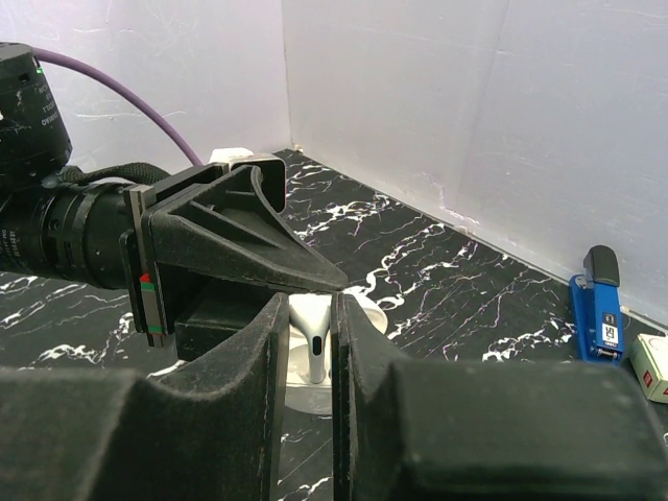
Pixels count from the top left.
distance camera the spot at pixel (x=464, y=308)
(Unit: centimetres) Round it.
48

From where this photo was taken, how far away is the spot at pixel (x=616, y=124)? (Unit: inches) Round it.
17

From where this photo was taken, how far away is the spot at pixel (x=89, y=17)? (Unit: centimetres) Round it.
54

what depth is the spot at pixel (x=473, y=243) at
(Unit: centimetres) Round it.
58

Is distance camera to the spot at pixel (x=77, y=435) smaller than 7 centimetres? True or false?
True

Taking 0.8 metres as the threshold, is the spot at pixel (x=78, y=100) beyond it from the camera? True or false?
False

